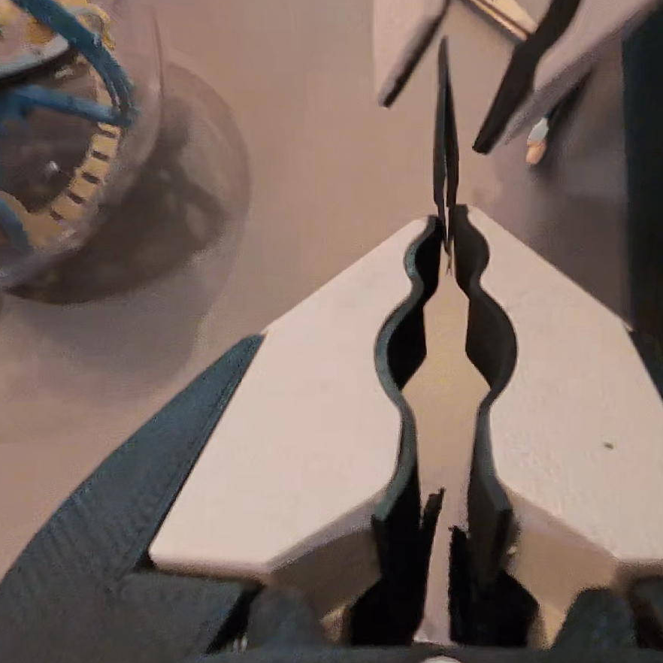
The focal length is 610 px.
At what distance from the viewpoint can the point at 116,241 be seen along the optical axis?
12.30 inches

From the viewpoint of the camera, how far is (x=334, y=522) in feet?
0.23

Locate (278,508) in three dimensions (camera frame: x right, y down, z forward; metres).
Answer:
(-0.005, 0.019, 0.073)

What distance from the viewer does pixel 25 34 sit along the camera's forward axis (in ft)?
0.65

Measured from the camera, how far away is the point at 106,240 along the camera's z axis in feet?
1.03

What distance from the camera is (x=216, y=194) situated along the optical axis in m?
0.31

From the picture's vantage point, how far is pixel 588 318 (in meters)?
0.09

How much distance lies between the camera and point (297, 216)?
28.9 centimetres

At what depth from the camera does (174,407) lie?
8.9cm

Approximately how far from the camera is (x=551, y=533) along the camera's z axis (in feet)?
0.21

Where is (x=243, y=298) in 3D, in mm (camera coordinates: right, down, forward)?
(-36, -17, 284)
